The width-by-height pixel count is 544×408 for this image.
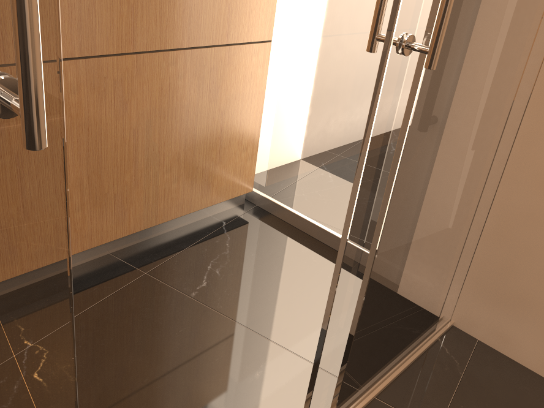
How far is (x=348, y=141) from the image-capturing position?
101 inches

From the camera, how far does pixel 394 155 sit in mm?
1338

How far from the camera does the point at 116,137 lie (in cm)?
220

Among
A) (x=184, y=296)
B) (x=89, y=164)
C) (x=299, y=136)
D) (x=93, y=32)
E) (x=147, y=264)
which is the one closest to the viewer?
(x=93, y=32)

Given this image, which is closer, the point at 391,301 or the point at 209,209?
the point at 391,301

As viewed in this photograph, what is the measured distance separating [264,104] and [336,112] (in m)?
0.47

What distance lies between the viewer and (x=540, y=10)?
5.35 feet

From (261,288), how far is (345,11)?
1281mm

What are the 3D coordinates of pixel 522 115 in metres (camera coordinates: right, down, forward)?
(0.88, -0.31, 1.93)

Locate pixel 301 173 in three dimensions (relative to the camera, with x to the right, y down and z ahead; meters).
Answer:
(0.15, -0.16, 2.83)

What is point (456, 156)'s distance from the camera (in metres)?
1.61

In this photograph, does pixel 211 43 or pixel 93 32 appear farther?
pixel 211 43

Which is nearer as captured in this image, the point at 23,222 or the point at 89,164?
the point at 23,222

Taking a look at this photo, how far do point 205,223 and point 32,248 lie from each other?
2.18 meters

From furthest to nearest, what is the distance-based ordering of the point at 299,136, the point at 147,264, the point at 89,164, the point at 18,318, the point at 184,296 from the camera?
1. the point at 299,136
2. the point at 147,264
3. the point at 184,296
4. the point at 89,164
5. the point at 18,318

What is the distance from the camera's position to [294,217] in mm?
2938

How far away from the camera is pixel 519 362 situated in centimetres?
222

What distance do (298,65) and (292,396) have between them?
5.08 feet

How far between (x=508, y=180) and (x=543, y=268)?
0.35 meters

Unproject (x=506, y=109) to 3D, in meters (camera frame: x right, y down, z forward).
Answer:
(0.76, -0.31, 1.78)

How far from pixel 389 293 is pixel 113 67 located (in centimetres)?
131

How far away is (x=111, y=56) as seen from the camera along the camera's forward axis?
204 cm

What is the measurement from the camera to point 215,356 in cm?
202
